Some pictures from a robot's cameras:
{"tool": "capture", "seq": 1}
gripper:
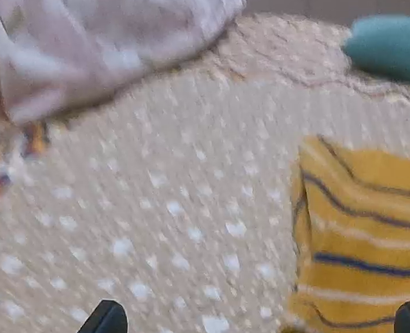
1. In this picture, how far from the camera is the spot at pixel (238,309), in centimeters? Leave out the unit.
22.5
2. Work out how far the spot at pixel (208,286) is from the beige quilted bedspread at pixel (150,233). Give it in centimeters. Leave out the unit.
7.2
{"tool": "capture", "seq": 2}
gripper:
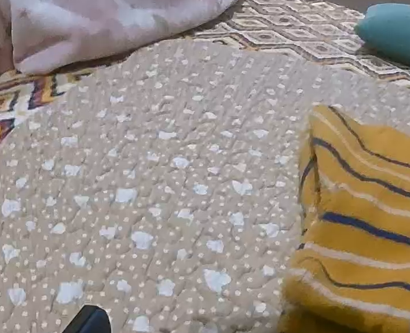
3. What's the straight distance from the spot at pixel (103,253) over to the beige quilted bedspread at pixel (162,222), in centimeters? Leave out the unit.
5.1
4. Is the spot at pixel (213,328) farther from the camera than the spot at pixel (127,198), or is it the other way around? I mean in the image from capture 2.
spot at pixel (127,198)
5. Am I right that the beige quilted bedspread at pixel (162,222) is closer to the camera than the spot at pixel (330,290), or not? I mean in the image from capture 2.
No
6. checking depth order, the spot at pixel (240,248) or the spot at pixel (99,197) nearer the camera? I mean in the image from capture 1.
spot at pixel (240,248)
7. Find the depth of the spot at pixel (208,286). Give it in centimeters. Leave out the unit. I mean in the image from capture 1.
24.3
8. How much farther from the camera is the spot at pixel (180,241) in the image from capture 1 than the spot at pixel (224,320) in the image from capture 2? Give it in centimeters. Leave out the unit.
8.6
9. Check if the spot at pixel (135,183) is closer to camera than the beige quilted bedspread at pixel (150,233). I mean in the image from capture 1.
No
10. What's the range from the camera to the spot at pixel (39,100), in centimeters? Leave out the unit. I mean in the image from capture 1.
47.9
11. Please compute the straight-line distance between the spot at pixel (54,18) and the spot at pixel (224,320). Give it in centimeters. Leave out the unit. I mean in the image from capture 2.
44.5
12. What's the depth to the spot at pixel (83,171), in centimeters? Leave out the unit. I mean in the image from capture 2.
29.5
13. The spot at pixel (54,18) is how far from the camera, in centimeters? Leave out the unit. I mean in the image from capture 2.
43.7
